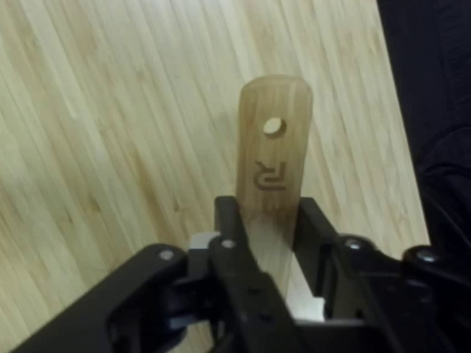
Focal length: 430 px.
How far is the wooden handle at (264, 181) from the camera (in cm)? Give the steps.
Actual size: about 2.4 cm
Endpoints: (236, 178), (300, 187)
Apparent size = sqrt((300 - 236)^2 + (187 - 178)^2) = 65 px
Depth = focal length * actual size / apparent size = 430 * 2.4 / 65 = 15.9 cm
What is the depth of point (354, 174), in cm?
22.0
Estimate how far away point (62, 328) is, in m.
0.09
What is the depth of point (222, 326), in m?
0.11
